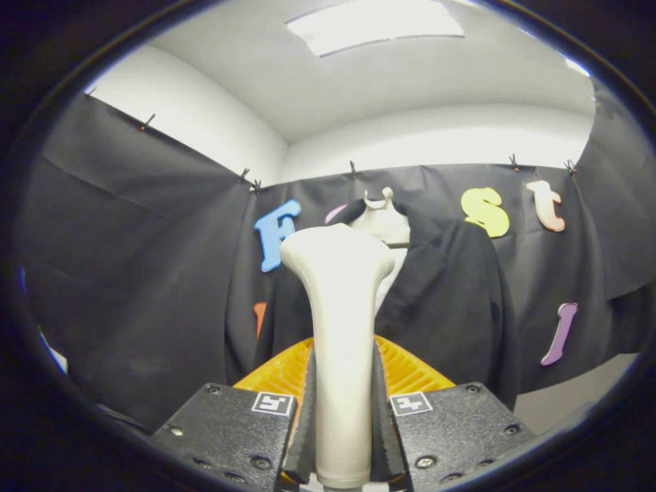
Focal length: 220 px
Length of the straight line joining the pale dress form @ (387, 222) and the small square marker @ (272, 403)? Spell it out.
Answer:
thirty-eight centimetres
The spot at pixel (229, 353) is how far from the spot at pixel (238, 143)? Spell it out.
Answer:
one hundred seventy-nine centimetres
How far is the pale dress form @ (387, 222) from where the picture was taken? Spell it out.
Answer:
thirty-nine centimetres
What's the z-distance of the small square marker @ (272, 403) from the camera? Spell it out.
Answer:
six centimetres
